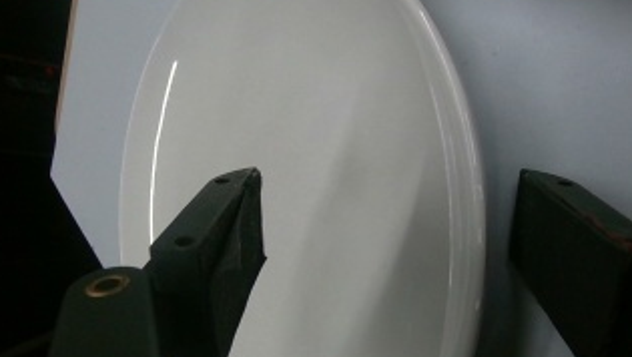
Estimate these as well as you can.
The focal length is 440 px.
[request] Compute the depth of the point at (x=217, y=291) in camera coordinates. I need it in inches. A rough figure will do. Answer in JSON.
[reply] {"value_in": 3}
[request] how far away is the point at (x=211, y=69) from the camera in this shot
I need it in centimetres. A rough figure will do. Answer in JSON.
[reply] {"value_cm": 20}
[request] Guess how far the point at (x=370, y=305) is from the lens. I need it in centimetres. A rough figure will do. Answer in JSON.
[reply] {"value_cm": 13}
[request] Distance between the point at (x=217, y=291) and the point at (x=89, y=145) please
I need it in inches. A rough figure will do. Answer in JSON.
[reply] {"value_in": 11}
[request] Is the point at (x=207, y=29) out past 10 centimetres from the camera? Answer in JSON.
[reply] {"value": true}
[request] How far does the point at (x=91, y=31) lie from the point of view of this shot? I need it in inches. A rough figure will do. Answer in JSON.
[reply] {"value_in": 13}
